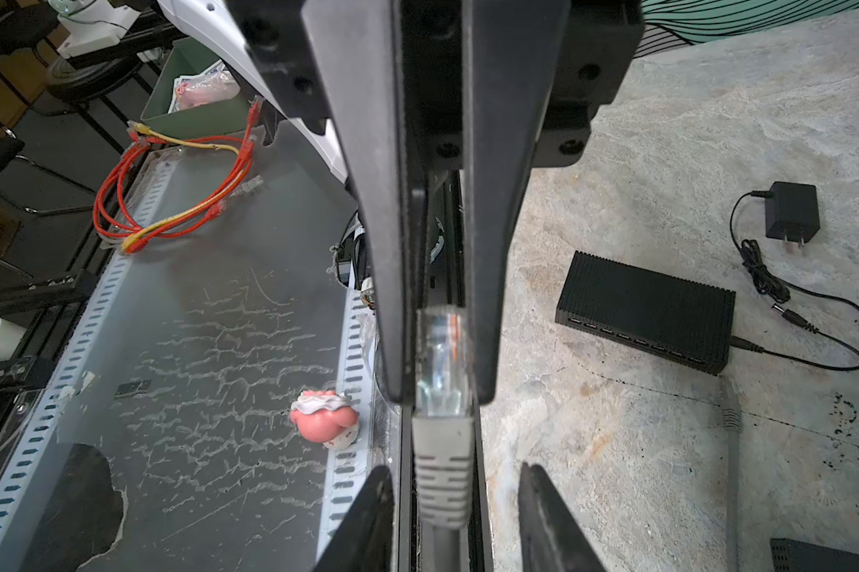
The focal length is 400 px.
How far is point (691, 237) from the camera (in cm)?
40.9
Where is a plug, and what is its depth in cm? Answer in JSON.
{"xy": [792, 205], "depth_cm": 37.7}
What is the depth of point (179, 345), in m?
0.46
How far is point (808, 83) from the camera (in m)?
0.49
